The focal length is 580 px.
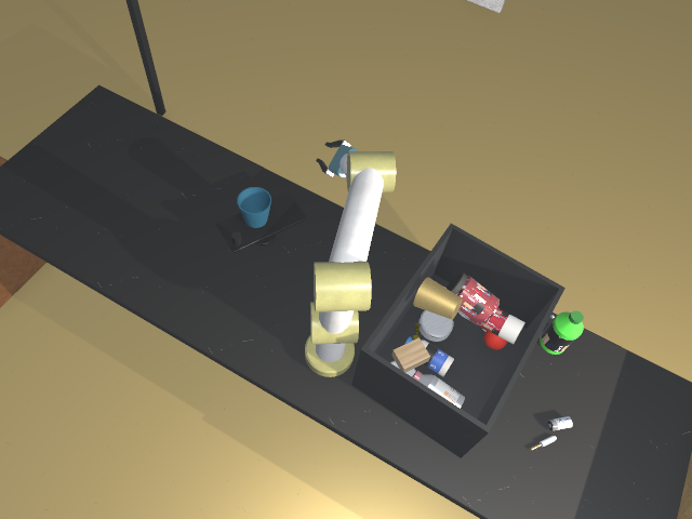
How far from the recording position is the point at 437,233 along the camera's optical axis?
2561 millimetres

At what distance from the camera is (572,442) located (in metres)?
1.36

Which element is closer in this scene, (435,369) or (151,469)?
(435,369)

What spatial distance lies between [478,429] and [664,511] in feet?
1.72

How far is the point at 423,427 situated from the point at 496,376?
243 millimetres

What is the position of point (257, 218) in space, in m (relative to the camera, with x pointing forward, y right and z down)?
(1.472, -0.225, -0.103)

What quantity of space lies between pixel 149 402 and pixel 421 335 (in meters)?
1.13

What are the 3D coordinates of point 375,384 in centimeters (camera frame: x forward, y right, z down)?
(129.3, 6.7, 28.0)

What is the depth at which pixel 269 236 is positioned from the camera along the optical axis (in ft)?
4.97

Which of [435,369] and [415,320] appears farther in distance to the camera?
[415,320]

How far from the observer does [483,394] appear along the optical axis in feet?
4.59

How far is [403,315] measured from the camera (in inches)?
57.75

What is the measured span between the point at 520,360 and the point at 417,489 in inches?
38.28

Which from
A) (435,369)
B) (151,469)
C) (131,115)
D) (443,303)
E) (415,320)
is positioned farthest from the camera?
(151,469)

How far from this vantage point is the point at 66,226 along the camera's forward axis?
5.102 feet

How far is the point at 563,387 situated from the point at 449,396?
321mm

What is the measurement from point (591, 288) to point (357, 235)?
5.617 feet

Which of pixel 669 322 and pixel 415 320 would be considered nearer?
pixel 415 320

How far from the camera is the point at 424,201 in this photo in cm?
264.7

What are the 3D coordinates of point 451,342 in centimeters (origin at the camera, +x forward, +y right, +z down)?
(146.3, 26.7, 21.0)

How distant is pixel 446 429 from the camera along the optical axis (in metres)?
1.25

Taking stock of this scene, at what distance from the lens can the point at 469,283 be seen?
1.31m

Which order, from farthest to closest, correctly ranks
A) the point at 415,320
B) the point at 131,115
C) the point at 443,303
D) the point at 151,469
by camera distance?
1. the point at 151,469
2. the point at 131,115
3. the point at 415,320
4. the point at 443,303
